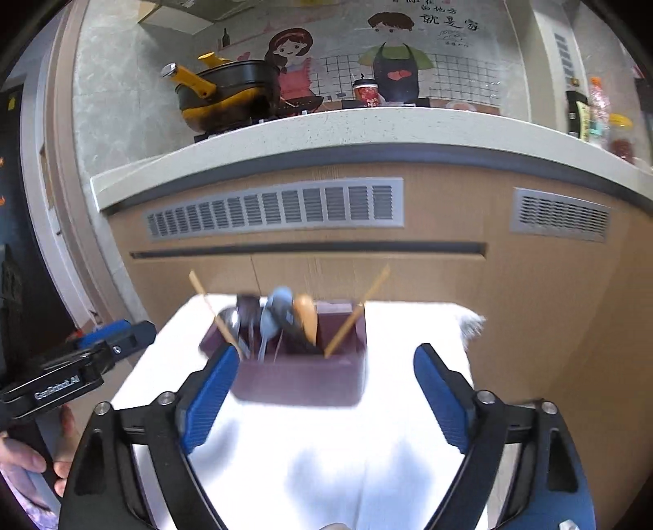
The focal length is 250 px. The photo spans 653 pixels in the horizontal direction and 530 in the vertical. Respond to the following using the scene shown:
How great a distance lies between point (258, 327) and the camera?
0.303 meters

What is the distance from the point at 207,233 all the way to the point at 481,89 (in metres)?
1.007

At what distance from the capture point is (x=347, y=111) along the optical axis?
291 mm

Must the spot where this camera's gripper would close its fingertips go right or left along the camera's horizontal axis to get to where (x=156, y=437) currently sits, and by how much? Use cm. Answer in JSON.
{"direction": "left", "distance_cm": 5.4}

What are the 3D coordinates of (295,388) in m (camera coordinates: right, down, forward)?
(-0.033, 0.124, 0.258)

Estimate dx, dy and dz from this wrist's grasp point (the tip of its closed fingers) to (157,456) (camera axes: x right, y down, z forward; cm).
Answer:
(-5.0, 1.6, -8.2)

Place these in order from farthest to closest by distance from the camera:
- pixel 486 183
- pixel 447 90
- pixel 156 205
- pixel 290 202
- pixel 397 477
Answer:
pixel 447 90 > pixel 156 205 > pixel 290 202 > pixel 486 183 > pixel 397 477

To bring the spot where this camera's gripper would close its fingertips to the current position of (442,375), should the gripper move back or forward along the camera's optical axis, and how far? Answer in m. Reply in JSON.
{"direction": "back", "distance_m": 0.041}

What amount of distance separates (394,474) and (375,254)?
0.338 m

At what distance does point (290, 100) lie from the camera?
776mm

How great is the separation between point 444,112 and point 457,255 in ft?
0.778

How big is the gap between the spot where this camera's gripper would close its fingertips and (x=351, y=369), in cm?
12.1

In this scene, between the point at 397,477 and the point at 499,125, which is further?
the point at 499,125

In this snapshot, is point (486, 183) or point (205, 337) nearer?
point (205, 337)

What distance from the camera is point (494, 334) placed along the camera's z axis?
443 mm

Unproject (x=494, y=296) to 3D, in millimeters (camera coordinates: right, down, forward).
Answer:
(325, 38, 402)

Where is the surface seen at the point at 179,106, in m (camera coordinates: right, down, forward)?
(-0.413, -0.486, 0.501)

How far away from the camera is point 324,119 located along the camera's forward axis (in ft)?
0.993

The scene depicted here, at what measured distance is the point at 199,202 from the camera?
0.441 meters

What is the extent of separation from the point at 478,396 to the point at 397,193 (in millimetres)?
339

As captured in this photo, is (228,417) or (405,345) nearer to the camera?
(228,417)

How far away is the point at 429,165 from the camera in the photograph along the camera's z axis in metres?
0.324

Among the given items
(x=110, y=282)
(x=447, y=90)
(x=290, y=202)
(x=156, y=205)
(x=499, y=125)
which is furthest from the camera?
(x=447, y=90)

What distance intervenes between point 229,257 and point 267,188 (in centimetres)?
17.8

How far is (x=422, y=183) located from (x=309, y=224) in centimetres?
19.7

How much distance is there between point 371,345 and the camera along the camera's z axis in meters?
0.370

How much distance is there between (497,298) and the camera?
0.402 m
